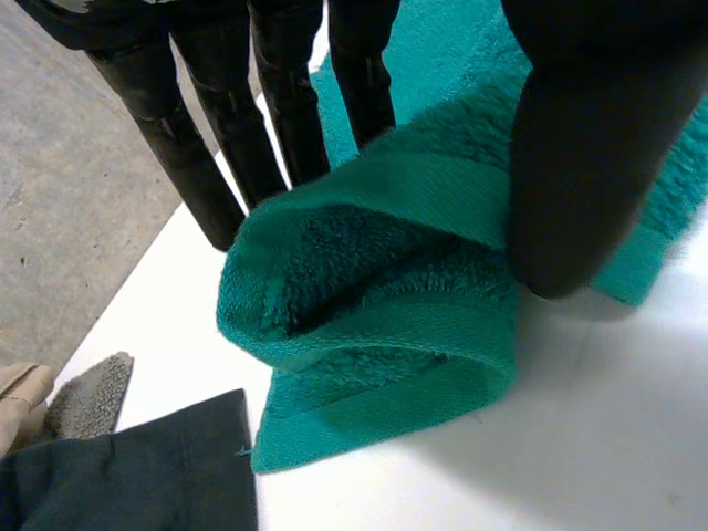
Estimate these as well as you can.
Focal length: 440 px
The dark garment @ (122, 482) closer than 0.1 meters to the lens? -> No
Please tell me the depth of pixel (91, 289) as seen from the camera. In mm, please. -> Roughly 519 millimeters from the viewpoint.
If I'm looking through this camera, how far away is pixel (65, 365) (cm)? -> 50.6 centimeters from the camera.
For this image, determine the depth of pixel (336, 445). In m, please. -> Around 0.154 meters.
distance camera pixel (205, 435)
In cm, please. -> Somewhere near 19.7 centimeters.
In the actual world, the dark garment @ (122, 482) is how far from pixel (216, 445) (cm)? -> My estimate is 4.8 centimeters.
